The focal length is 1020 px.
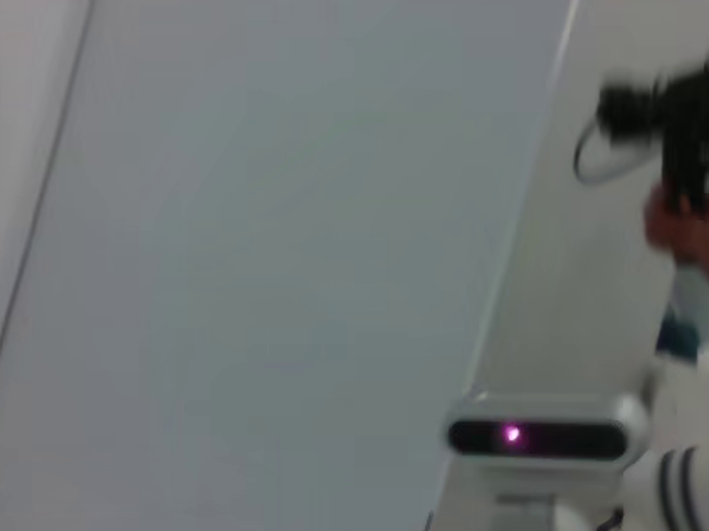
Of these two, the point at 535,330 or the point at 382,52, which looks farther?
the point at 535,330

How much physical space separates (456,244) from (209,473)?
283mm

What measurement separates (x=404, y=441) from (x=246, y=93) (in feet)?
1.055

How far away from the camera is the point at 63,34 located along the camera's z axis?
33.45 inches

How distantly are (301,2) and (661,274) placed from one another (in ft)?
4.144

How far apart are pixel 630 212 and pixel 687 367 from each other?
1.014 feet

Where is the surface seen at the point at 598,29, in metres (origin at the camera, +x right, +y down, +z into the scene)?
(0.463, -0.447, 1.975)

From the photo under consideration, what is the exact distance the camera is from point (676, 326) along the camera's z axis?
207.5cm

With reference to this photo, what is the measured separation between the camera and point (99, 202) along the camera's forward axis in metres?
0.878

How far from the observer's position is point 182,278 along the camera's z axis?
86.9 cm

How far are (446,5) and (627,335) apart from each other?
1.218 m

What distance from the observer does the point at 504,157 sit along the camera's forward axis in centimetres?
85.0

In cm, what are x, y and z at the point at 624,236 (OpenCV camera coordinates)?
(51.0, -5.5, 195.2)

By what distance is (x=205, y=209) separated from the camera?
870mm

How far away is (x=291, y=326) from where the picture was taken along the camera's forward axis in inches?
33.85

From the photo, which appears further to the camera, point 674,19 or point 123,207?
point 674,19

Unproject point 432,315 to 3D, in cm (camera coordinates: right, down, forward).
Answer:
(6.5, 4.1, 85.2)

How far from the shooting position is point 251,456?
85.7 cm

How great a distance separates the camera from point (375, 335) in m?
0.854

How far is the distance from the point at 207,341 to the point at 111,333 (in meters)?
0.083

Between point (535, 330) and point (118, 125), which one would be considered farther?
point (535, 330)
